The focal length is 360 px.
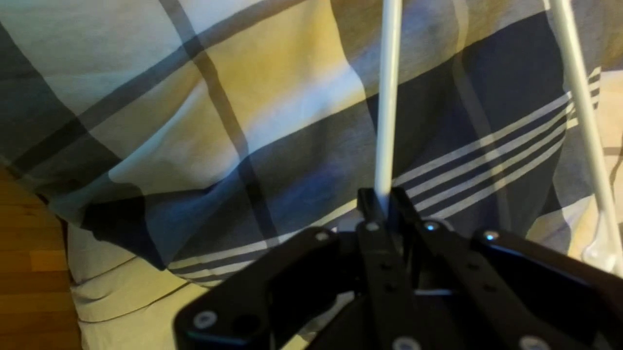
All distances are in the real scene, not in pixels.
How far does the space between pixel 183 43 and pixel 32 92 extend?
8.6 cm

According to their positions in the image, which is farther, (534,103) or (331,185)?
(534,103)

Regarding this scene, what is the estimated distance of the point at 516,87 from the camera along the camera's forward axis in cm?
23.9

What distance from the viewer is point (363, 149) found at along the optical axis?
208 mm

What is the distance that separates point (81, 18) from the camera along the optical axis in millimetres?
177

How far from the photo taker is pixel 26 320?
0.916 m

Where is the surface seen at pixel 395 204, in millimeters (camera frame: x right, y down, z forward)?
(35, 12, 151)

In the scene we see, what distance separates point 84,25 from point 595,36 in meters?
0.337

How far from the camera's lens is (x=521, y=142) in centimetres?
24.3

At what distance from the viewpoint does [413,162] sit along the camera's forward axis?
0.222m

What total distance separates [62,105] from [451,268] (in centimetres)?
20.6

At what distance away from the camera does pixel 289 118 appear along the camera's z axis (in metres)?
0.199

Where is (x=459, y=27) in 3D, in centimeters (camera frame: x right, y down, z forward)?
(9.0, -9.2, 22.0)

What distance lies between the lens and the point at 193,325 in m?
0.082

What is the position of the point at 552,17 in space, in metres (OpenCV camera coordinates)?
(0.162, -0.108, 0.242)

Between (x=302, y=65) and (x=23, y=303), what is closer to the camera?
(x=302, y=65)

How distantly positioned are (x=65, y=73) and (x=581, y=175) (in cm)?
36.0

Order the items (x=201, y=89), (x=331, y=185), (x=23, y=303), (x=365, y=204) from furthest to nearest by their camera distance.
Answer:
1. (x=23, y=303)
2. (x=331, y=185)
3. (x=201, y=89)
4. (x=365, y=204)

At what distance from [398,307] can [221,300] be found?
1.72 inches

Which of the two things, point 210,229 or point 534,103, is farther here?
point 534,103

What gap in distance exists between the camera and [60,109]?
0.630 feet

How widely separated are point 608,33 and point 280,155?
1.057 feet

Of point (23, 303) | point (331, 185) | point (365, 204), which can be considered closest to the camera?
point (365, 204)
